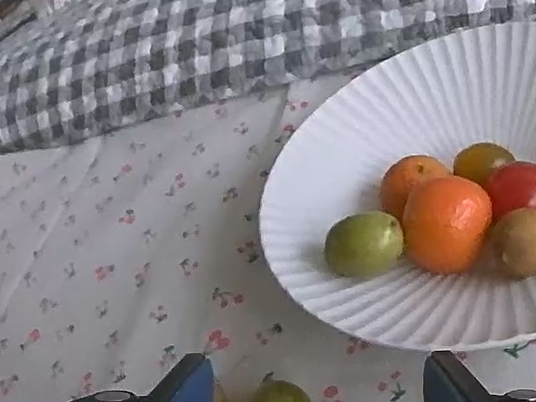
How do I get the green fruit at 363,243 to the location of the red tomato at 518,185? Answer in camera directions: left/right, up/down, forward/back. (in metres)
right: 0.068 meters / up: 0.025 meters / forward: 0.005 meters

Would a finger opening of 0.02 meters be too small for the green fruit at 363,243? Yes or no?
yes

